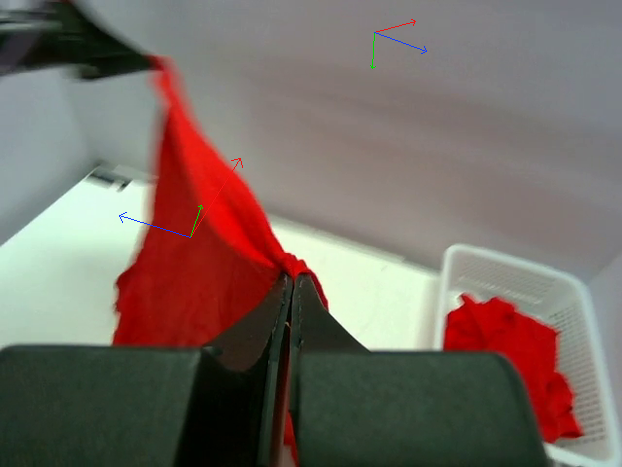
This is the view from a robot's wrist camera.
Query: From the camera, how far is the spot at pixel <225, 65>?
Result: 0.692m, roughly.
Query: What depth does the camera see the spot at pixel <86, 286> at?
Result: The depth is 0.752m.
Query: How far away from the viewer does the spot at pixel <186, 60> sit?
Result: The camera is 0.713m from the spot at pixel <186, 60>.
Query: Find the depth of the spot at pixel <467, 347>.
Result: 0.648m, roughly.
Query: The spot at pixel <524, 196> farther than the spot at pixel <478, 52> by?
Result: Around 0.126m deeper.
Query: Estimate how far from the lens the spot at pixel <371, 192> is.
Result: That's 0.776m.
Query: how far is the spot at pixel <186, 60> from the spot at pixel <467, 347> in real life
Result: 0.729m or so.
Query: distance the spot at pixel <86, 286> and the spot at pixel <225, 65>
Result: It comes to 0.507m.
